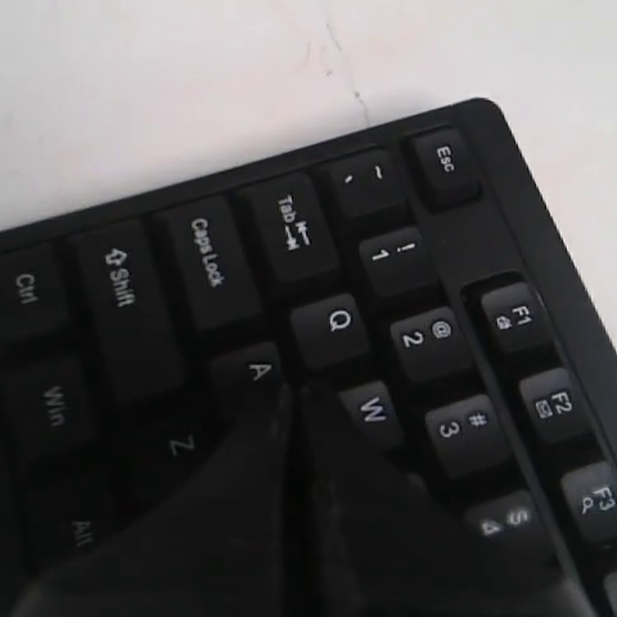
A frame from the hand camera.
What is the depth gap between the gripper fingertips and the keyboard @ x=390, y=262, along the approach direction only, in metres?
0.025

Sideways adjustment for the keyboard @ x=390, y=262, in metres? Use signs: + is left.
-0.021

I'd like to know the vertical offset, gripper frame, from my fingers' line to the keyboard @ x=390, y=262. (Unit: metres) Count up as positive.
0.031

